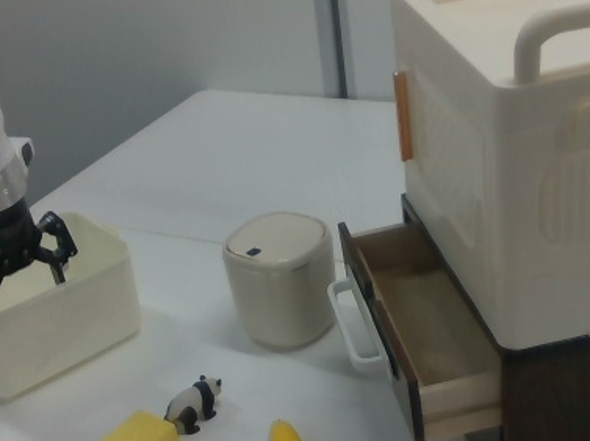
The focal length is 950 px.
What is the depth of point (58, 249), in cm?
119.3
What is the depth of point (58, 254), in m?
1.188
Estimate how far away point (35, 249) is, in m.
1.148
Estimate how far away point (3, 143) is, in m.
1.037
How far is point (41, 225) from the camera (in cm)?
115.2
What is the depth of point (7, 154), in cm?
104.1
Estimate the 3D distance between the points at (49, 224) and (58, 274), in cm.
7.1
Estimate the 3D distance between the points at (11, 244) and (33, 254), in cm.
5.3
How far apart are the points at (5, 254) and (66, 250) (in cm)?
8.1
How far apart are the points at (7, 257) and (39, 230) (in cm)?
5.4
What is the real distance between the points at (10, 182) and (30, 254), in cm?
11.7
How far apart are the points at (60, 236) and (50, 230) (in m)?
0.014
